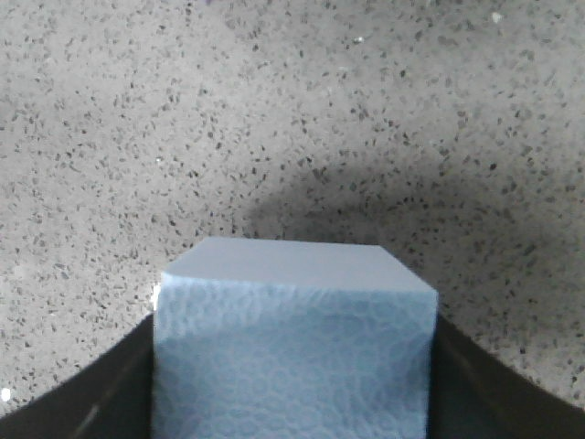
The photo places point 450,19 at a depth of 161 millimeters.
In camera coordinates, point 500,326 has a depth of 164 millimeters.
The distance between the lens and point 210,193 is 175 millimeters.
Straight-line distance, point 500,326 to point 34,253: 184 millimeters.
